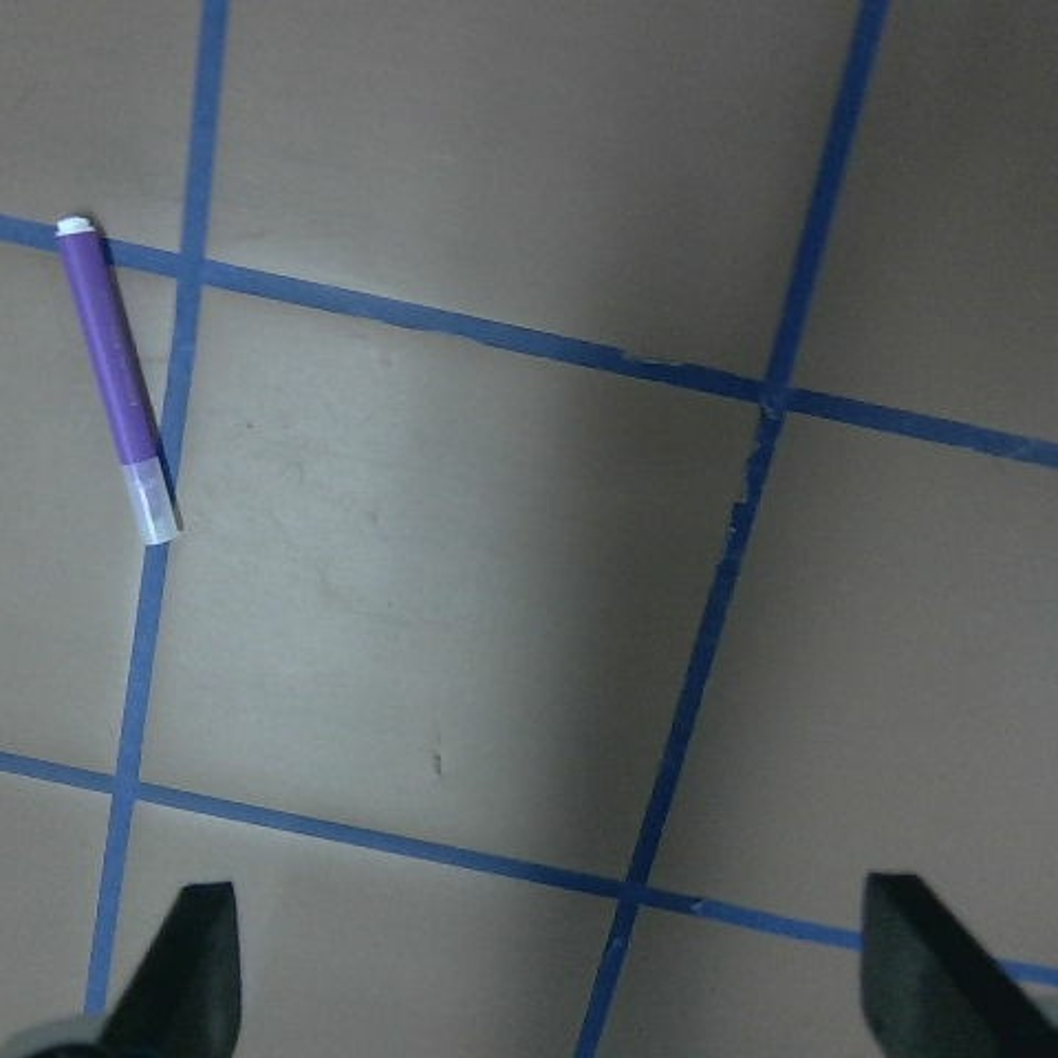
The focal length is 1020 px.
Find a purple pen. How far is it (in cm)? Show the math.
Position in the image: (78, 241)
Edge pixels: (73, 217), (165, 542)
Apparent size = √((165 − 73)² + (542 − 217)²) = 338 px
Actual size ≈ 13.6 cm
Distance = focal length × actual size ÷ apparent size = 1020 × 13.6 ÷ 338 = 41.0 cm
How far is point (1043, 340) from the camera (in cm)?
41.0
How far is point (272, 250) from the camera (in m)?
0.410
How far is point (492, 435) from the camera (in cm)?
42.8
